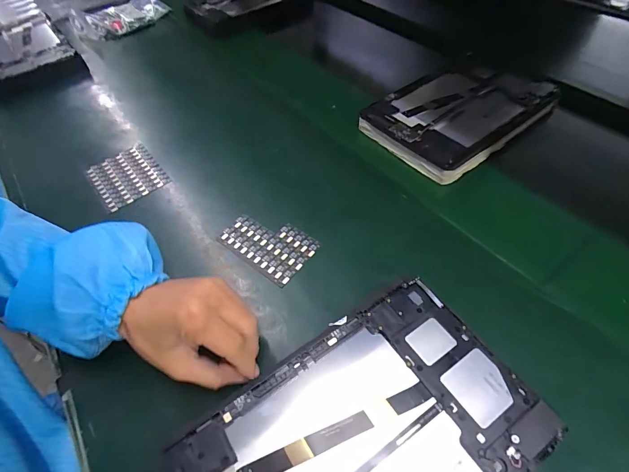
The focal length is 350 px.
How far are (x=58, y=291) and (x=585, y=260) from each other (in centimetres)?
46.5

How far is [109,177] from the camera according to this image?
17.92 inches

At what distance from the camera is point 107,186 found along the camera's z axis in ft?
1.458

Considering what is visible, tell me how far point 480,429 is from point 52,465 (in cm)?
35.4

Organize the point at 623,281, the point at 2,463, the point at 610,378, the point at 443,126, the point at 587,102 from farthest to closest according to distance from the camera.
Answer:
the point at 587,102 → the point at 443,126 → the point at 623,281 → the point at 610,378 → the point at 2,463

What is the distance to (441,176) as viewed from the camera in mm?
410

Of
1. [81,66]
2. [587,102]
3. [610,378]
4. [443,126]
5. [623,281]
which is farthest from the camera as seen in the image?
[81,66]

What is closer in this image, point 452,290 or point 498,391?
point 498,391

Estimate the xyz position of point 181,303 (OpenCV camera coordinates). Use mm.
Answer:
(-95, 48, 249)

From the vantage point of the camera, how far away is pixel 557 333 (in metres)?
0.308

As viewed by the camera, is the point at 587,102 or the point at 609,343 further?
the point at 587,102

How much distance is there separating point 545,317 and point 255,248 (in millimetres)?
283

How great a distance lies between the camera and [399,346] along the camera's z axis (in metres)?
0.278

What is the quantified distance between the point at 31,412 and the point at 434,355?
33.3 cm

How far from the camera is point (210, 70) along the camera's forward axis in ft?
2.043

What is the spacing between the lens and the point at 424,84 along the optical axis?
0.514 metres

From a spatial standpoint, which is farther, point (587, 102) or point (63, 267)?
point (587, 102)

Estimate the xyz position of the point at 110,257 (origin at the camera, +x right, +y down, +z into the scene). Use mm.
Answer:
(-169, 18, 291)

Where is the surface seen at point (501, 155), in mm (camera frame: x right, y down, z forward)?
(248, -107, 464)

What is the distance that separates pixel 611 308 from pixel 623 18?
0.741 meters

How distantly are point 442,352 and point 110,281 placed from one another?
0.879ft

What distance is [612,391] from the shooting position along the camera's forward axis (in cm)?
28.2

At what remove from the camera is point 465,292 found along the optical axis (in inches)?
12.71
